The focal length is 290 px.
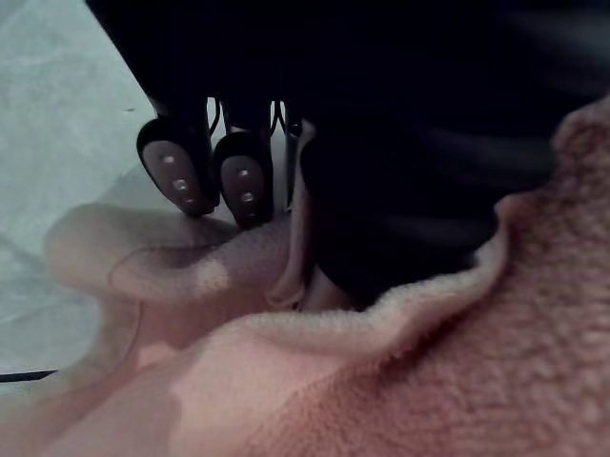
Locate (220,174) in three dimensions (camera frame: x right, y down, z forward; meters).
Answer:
(-0.030, -0.020, 0.094)

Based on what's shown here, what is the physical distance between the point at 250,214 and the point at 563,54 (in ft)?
0.285

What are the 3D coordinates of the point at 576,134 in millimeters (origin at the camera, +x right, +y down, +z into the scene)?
(54, -21, 58)

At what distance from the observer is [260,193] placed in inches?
3.90

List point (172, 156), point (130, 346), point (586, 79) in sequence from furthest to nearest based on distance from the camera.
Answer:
point (130, 346) > point (172, 156) > point (586, 79)

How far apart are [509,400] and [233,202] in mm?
91

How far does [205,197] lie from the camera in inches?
4.01

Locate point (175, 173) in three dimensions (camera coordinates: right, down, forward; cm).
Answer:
(-4.5, -2.1, 9.5)

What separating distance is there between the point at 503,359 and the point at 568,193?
0.122 ft

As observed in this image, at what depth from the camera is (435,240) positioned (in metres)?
0.064

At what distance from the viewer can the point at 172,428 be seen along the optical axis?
9.2 centimetres

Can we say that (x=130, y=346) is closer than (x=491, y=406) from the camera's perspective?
No

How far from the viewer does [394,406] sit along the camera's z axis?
73mm

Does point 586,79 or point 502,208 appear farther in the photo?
point 502,208

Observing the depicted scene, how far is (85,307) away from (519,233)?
15.8cm

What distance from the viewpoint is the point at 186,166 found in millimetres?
93

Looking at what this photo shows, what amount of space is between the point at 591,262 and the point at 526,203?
0.055 feet

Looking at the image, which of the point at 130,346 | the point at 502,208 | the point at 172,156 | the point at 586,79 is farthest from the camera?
the point at 130,346

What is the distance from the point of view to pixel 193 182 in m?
0.098

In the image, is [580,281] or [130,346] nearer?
[580,281]

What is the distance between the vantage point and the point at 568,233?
5.9cm

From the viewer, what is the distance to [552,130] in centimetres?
5.2
